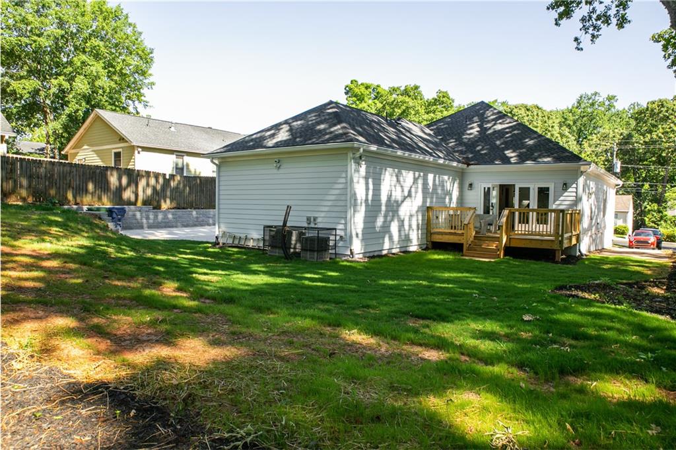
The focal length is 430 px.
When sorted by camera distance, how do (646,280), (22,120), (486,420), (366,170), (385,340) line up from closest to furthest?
(486,420), (385,340), (646,280), (366,170), (22,120)

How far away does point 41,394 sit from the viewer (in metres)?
2.69

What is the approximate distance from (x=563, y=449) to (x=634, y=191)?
58.4 meters

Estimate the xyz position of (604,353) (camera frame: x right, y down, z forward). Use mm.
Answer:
(2549, 1225, 4098)

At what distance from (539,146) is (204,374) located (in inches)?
645

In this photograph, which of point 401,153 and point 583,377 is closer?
point 583,377

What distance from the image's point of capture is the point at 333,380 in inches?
126

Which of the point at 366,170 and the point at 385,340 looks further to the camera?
the point at 366,170

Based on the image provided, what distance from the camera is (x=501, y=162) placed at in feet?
52.7

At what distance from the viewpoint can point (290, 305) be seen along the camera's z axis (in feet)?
18.4

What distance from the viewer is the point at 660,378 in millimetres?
3486

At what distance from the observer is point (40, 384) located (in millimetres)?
2793

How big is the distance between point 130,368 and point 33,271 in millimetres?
3624

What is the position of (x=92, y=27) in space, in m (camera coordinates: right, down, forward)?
(-19.81, -15.95, 34.59)

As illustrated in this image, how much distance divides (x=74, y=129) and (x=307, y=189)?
2901 cm

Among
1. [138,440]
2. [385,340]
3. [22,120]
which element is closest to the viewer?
[138,440]

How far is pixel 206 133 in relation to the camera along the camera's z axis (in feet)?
102

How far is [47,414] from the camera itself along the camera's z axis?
2.48 metres

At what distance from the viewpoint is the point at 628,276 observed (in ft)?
34.1

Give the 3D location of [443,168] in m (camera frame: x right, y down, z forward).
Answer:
(3.95, -2.09, 15.97)

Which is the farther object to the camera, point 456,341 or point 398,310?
point 398,310

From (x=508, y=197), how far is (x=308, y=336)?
14550 mm

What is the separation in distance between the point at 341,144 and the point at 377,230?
295cm
